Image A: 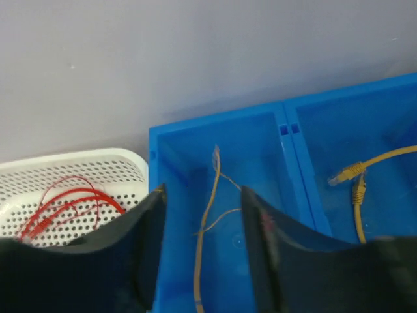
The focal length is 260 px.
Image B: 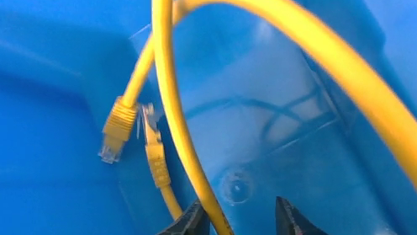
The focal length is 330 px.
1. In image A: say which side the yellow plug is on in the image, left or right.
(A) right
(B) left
(A)
